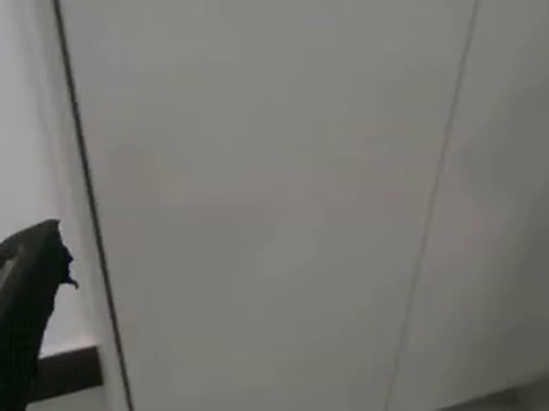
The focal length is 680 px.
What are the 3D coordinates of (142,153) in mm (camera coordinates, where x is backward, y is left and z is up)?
(-431, 84, 32)

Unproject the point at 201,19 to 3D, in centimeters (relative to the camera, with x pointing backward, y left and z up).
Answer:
(-39.9, 4.3, 10.6)

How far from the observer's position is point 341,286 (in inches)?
23.56

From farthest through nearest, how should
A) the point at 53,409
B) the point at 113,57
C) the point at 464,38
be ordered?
the point at 53,409 → the point at 464,38 → the point at 113,57

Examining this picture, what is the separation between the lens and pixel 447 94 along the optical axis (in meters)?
0.519

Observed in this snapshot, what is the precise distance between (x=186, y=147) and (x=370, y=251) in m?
0.215

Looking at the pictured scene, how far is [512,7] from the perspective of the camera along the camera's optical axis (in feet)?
1.632

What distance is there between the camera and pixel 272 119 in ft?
1.516

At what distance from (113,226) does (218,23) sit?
0.149m

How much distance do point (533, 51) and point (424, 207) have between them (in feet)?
0.485

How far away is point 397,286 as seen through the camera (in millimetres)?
634

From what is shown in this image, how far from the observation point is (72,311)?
32.26 inches

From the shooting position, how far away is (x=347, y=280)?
1.953ft

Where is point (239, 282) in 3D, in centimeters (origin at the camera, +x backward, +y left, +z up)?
(-53.7, 3.0, -6.2)

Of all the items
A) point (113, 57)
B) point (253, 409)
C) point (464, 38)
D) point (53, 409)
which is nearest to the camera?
point (113, 57)

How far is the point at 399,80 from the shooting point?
492 mm

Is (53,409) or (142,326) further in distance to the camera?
(53,409)

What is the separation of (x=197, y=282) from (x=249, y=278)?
4.5cm

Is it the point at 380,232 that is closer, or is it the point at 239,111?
the point at 239,111

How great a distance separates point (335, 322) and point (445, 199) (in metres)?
0.151

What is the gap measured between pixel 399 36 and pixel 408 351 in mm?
362

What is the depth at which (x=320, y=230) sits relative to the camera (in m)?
0.543
